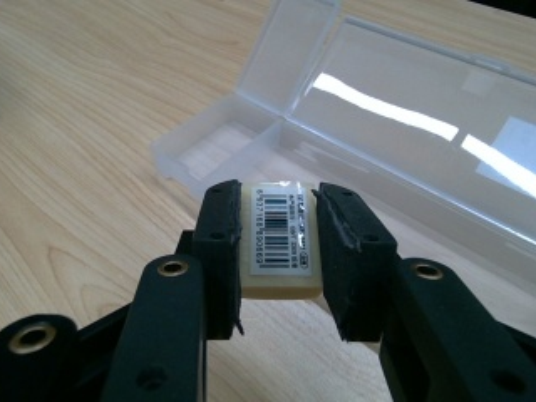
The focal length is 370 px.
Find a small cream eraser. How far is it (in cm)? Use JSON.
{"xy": [280, 255], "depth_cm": 9.5}
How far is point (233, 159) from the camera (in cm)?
20.3
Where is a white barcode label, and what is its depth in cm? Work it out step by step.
Pixel: (280, 230)
Endpoints: (252, 229), (307, 229)
Span in the image = 307 - 252 = 55 px
True span ≈ 1.5 cm
Distance from the camera = focal length * true span / span in the image = 370 * 1.5 / 55 = 10.1 cm
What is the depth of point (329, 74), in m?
0.216
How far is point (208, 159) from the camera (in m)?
0.227
